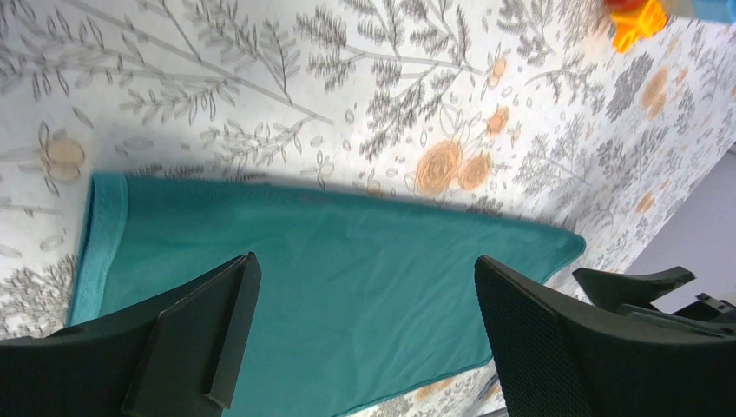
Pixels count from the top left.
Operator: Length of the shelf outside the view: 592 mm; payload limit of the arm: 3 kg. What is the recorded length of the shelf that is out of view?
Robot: The recorded length of the shelf is 592 mm.
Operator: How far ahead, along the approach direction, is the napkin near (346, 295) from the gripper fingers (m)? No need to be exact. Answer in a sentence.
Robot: For the fingertips to be even with the napkin near (346, 295), the arm must advance 0.04 metres.
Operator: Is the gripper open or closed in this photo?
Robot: The gripper is open.
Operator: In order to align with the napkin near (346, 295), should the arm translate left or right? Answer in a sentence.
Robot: To center on the napkin near (346, 295), the arm must translate left.
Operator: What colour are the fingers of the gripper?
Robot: The fingers of the gripper are black.
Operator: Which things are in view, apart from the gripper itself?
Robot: A teal cloth, a surface covering with a leaf and flower pattern, and part of a yellow-orange and light blue object are in view.
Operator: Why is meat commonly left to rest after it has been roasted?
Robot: Meat is left to rest so that it retains more of its juices when it is carved.
